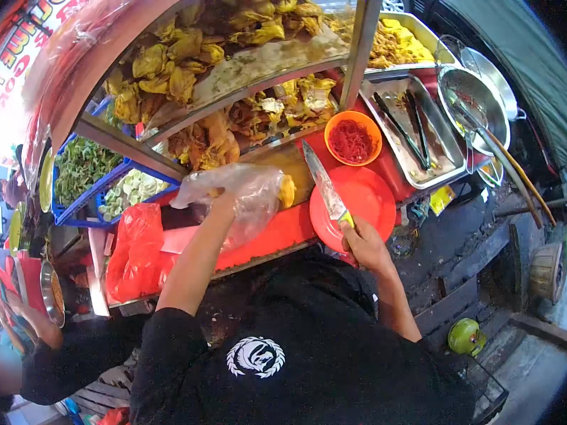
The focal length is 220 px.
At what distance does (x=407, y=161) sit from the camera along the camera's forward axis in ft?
1.741

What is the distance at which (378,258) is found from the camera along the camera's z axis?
1.184 ft

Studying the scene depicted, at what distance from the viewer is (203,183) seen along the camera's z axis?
443 mm

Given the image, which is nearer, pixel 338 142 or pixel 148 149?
pixel 148 149

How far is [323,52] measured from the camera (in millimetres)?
337

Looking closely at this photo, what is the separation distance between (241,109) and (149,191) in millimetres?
379

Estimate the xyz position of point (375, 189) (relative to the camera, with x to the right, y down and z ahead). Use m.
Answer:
(0.242, -0.061, 0.535)

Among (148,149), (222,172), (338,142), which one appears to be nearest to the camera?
(148,149)

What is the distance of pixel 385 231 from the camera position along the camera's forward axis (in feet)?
1.670

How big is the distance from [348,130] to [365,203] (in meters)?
0.199

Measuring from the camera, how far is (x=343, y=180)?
0.572 metres

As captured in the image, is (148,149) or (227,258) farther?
(227,258)

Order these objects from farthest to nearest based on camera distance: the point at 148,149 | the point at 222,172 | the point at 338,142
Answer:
the point at 338,142, the point at 222,172, the point at 148,149

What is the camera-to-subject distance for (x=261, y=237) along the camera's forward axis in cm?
54.9

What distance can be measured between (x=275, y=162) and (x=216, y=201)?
226 mm

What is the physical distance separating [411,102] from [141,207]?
2.847ft

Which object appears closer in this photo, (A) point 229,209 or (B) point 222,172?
(A) point 229,209

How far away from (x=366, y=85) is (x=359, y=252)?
1.491 ft

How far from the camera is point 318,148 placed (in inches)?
23.71

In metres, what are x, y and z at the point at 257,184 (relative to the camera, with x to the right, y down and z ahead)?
(-0.053, -0.058, 0.447)

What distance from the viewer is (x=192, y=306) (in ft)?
1.233

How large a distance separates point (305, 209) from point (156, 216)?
389 mm

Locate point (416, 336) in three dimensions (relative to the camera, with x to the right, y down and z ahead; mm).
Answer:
(274, 245, 326)
